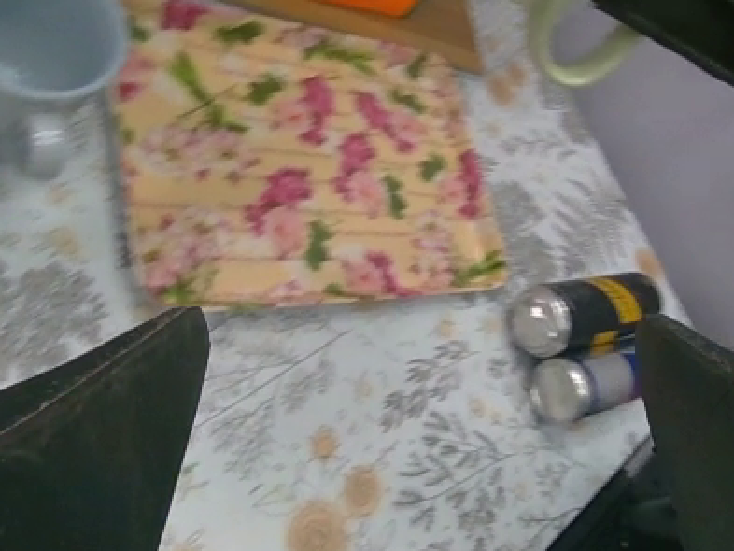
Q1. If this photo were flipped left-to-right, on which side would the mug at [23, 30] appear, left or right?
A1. right

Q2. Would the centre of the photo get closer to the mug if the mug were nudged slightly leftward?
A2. no

